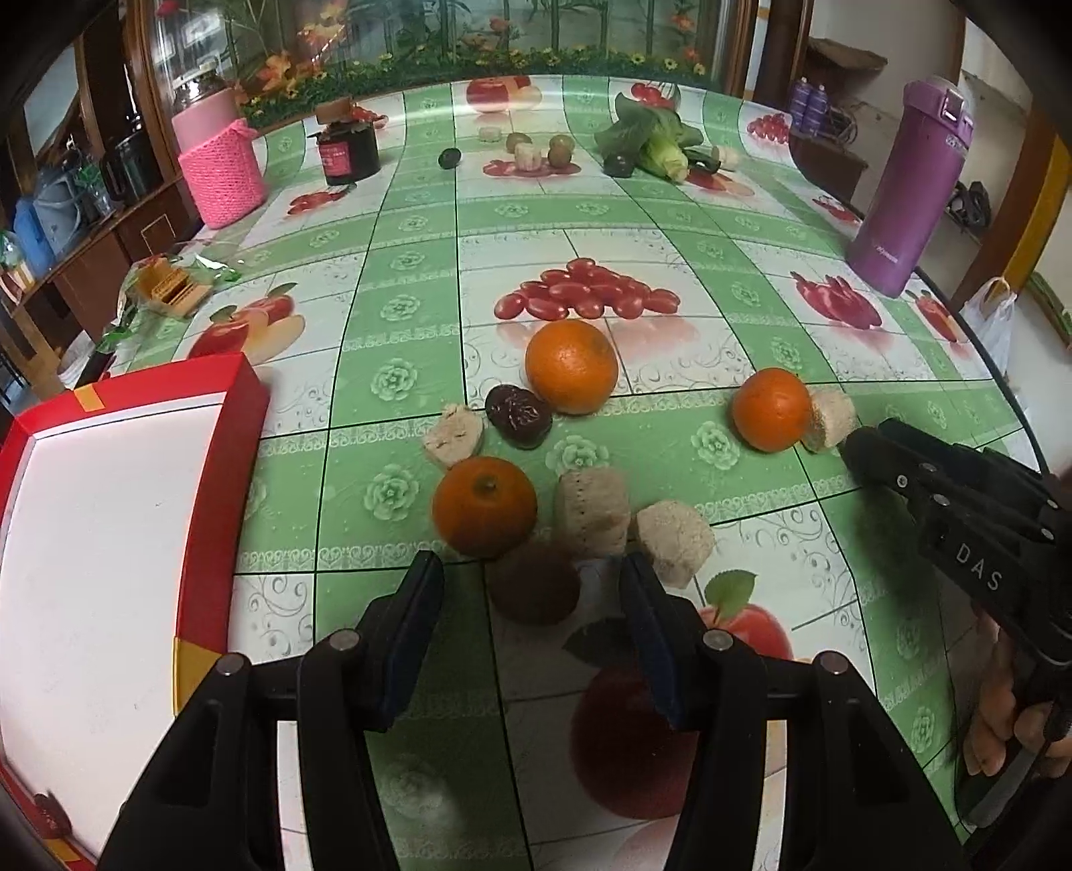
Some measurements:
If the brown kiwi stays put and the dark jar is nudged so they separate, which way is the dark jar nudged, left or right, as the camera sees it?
left

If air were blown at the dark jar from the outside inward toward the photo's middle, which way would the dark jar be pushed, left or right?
right

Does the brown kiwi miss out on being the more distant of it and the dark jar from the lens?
yes

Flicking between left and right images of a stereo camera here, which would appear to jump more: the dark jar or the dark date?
the dark date

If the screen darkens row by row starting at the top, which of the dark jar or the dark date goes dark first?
the dark jar

